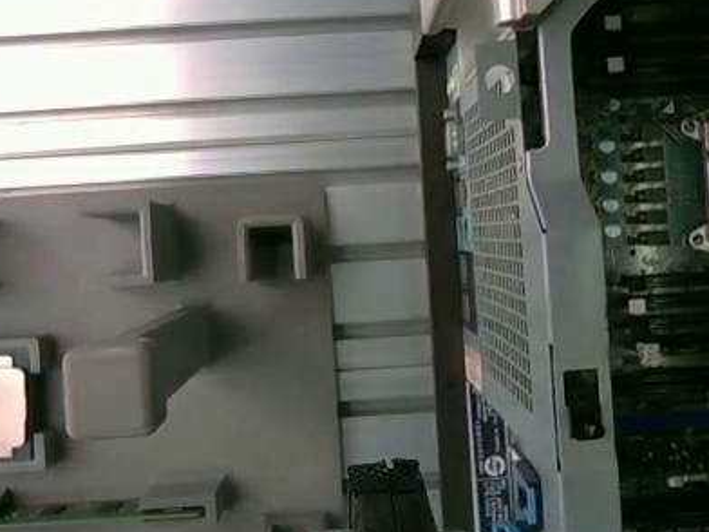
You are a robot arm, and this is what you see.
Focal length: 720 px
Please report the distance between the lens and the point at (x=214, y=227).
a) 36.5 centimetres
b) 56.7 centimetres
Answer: a) 36.5 centimetres
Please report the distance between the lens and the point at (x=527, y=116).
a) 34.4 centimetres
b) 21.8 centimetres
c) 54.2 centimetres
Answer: b) 21.8 centimetres
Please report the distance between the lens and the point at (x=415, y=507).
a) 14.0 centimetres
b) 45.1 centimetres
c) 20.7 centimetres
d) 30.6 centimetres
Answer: a) 14.0 centimetres
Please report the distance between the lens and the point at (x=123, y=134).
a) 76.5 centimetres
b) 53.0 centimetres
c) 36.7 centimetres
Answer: c) 36.7 centimetres
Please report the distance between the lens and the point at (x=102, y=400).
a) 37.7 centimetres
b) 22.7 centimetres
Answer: b) 22.7 centimetres
